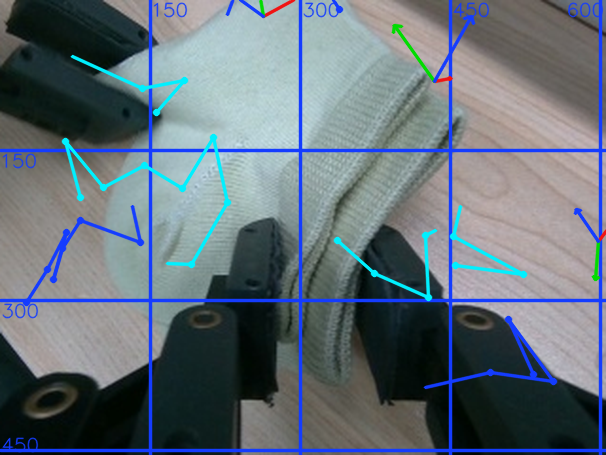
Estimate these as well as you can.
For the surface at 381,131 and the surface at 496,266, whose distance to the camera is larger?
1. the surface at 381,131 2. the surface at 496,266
2. the surface at 496,266
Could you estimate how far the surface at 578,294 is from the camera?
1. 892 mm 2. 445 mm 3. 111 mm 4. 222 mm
3. 111 mm
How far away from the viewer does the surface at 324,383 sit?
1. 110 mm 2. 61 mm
1. 110 mm
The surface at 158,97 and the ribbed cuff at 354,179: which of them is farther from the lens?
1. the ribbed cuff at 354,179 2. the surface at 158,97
2. the surface at 158,97
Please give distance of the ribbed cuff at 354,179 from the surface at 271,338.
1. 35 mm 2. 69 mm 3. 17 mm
1. 35 mm
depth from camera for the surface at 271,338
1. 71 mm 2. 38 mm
1. 71 mm
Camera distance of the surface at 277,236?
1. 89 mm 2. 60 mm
1. 89 mm
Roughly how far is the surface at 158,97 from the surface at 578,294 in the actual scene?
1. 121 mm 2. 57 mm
1. 121 mm
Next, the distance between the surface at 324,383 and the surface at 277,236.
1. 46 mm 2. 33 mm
1. 46 mm
